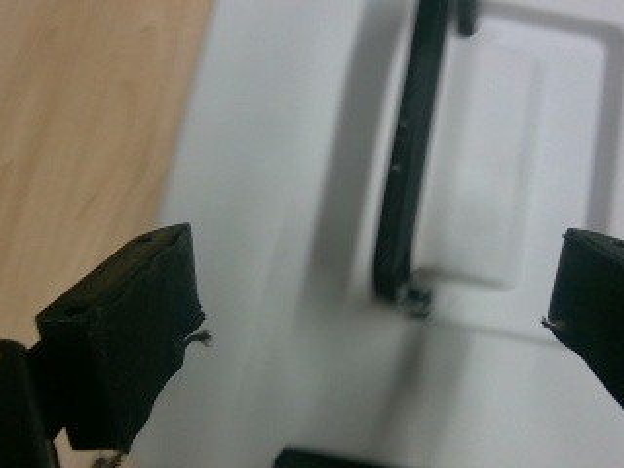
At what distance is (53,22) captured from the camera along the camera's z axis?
306 mm

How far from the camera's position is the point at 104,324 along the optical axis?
0.217 feet

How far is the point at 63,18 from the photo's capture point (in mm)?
306

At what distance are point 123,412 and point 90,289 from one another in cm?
2.1

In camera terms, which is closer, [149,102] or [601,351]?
[601,351]

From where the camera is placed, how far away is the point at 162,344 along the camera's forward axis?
0.276 feet

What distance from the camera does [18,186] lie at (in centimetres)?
29.0

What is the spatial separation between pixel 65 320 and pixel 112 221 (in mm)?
243

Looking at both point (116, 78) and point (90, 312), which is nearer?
point (90, 312)

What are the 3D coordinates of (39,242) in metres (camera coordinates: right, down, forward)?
(-0.177, 0.006, 0.284)

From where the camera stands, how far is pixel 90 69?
30.0 centimetres

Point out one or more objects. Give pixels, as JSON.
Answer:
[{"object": "handle", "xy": [404, 166]}, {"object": "lid", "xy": [293, 195]}]

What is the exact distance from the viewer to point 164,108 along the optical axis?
29.5cm

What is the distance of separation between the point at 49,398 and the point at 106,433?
0.010 m

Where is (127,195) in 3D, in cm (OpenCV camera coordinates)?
(-12.2, -2.5, 28.7)

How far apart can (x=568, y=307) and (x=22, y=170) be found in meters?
0.326

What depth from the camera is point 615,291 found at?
7.6cm

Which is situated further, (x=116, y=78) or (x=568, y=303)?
(x=116, y=78)
